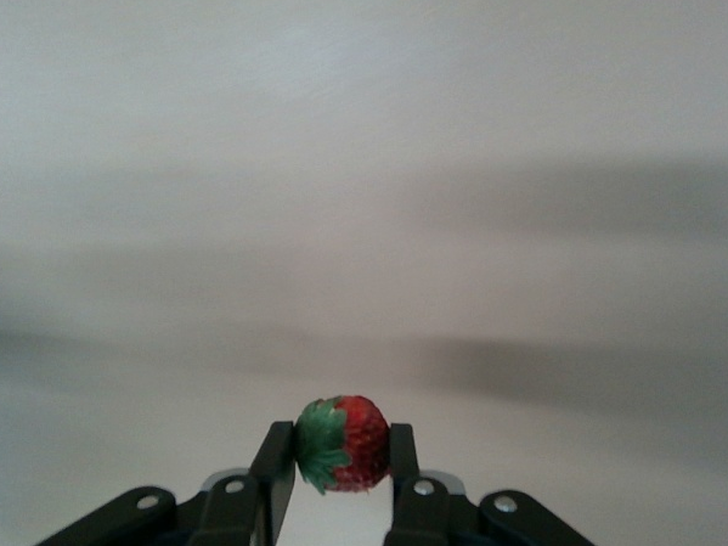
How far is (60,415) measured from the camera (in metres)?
0.341

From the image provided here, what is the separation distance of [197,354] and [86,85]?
0.161 m

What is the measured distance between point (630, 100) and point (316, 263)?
0.525 ft

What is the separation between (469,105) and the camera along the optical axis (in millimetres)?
205

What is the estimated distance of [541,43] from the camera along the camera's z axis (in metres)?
0.191

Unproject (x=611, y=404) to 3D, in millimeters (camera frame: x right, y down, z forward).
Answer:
(124, 65, 229)

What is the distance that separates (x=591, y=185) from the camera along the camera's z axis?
0.202 meters

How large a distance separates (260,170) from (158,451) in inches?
8.42

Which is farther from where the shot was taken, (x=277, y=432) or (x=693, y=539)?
(x=693, y=539)

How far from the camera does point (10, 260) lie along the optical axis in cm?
30.8

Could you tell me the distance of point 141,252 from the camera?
27.7 cm

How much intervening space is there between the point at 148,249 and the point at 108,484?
199mm

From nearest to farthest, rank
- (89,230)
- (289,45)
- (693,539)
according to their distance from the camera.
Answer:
(289,45) < (693,539) < (89,230)

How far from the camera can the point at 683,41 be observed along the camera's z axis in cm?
17.8

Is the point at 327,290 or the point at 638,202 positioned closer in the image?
the point at 638,202

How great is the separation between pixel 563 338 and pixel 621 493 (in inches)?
3.73

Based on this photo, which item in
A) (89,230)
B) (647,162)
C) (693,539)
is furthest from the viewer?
(89,230)

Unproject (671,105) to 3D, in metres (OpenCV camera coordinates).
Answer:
(0.123, -0.067, 0.185)

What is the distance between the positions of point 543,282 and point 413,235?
6.6 centimetres

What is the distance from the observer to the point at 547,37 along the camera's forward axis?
0.189 metres

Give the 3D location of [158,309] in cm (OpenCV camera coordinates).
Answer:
(-12.4, 2.2, 28.7)

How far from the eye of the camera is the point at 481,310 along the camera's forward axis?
0.232 metres

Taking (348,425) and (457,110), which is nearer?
(348,425)
